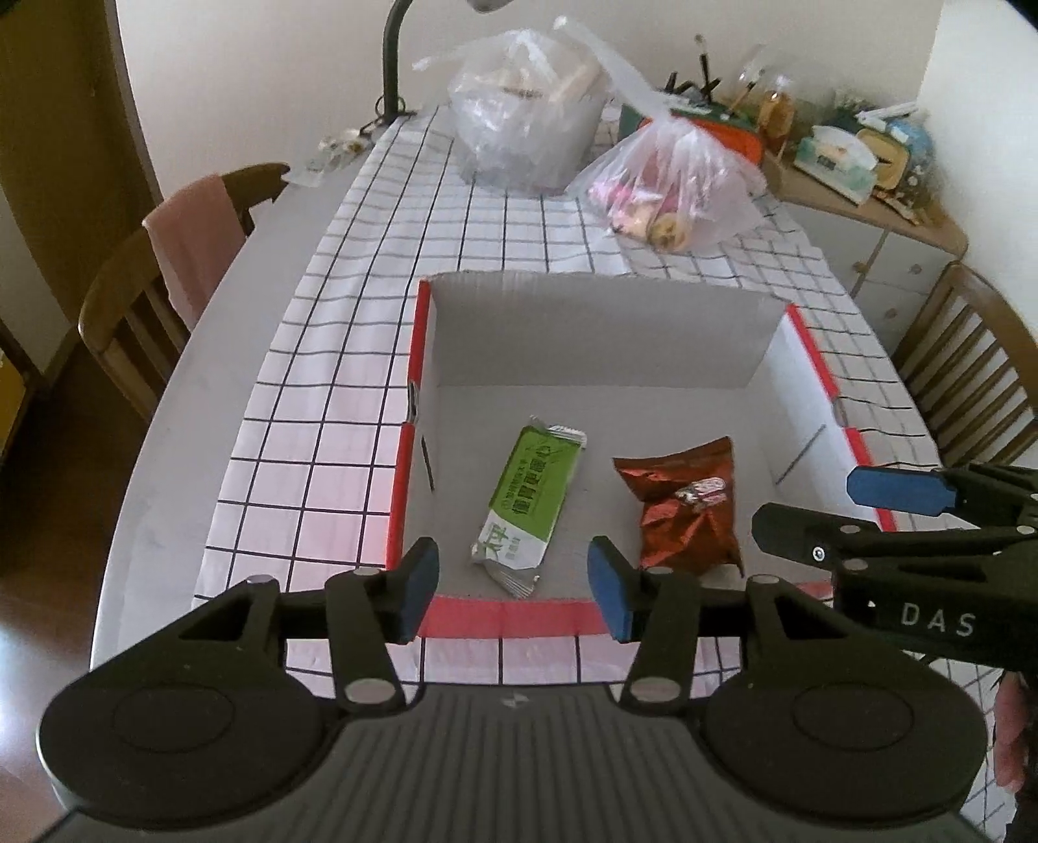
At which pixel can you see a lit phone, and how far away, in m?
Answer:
I can't answer that: there isn't a lit phone in the photo.
Is there a green snack bar in this image? Answer yes or no.
Answer:
Yes.
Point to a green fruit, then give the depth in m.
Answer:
I don't see any green fruit in this image.
Give a pixel on the cluttered sideboard, and its distance along the optical axis in m.
Answer:
(863,169), 0.628 meters
